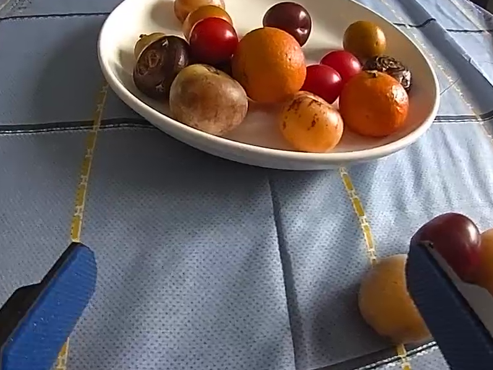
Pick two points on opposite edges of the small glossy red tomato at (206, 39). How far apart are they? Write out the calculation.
Real span ~ 3.0 cm
Edge pixels: (190, 37), (236, 44)
Span in the image = sqrt((236 - 190)**2 + (44 - 37)**2) = 47 px
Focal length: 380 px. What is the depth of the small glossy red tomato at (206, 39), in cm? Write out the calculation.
Depth = focal length * real span / span in the image = 380 * 3.0 / 47 = 24.3 cm
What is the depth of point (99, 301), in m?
0.157
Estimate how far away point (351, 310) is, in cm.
16.8
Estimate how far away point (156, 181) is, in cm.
20.9
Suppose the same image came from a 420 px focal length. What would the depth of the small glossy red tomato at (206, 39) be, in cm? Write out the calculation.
Depth = focal length * real span / span in the image = 420 * 3.0 / 47 = 26.8 cm
